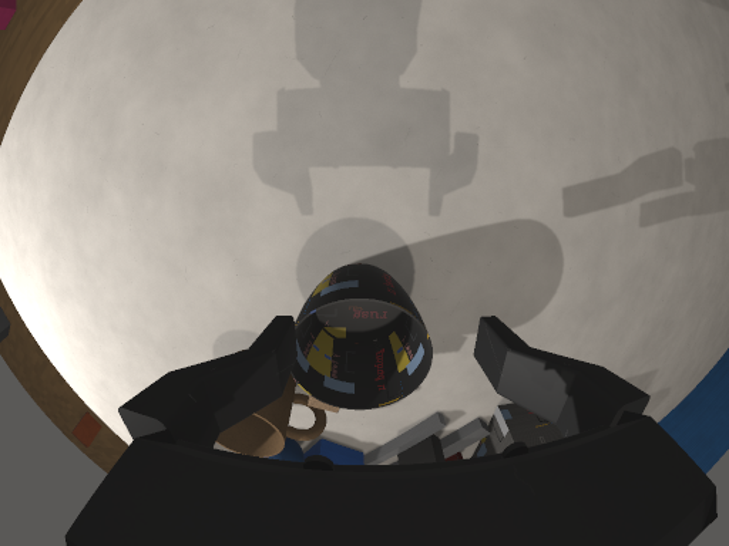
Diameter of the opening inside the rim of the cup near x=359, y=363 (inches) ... 3.2
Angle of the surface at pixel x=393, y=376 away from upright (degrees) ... 5
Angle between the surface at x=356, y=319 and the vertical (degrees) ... 90
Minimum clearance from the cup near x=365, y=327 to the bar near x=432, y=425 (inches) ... 4.7
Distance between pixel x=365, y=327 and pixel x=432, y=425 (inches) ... 5.6
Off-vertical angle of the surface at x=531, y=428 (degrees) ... 0
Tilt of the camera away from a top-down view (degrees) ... 23
